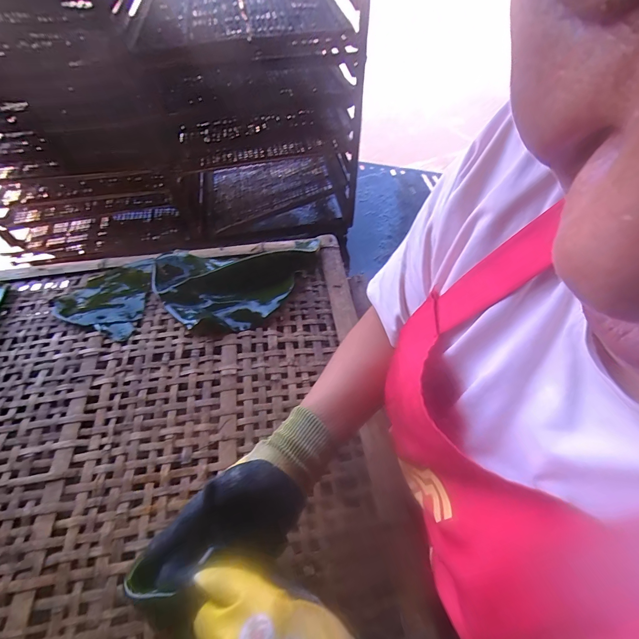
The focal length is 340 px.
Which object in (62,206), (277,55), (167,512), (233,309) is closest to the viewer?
(167,512)

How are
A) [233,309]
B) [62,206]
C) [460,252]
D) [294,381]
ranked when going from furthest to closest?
[62,206] → [233,309] → [294,381] → [460,252]

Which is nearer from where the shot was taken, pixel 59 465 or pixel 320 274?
pixel 59 465

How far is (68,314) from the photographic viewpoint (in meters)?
0.545

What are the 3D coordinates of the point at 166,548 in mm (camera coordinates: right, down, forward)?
(-121, 182, 269)

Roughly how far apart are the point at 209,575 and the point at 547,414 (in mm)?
251

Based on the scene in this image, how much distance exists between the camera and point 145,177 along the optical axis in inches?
56.13

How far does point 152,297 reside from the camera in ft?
1.898

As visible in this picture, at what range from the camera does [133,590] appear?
0.273m

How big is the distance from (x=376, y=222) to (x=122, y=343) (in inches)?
65.38

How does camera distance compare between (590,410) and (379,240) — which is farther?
(379,240)

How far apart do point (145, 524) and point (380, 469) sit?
28.0cm

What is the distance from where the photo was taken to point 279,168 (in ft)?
6.001

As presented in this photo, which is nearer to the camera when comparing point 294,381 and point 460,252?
point 460,252

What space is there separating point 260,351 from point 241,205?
1.528 m

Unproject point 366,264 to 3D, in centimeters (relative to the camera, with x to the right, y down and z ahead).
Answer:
(24.7, -28.7, 178.1)

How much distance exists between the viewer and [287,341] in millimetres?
533

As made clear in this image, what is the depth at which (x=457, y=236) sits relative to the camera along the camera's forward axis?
0.238 meters

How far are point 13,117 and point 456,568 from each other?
6.008ft

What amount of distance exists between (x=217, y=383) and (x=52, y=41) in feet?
4.532

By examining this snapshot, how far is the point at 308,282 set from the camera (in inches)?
23.91

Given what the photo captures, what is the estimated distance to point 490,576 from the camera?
20.2 centimetres

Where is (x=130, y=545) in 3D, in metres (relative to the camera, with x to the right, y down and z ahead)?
(-0.209, 0.249, 0.374)
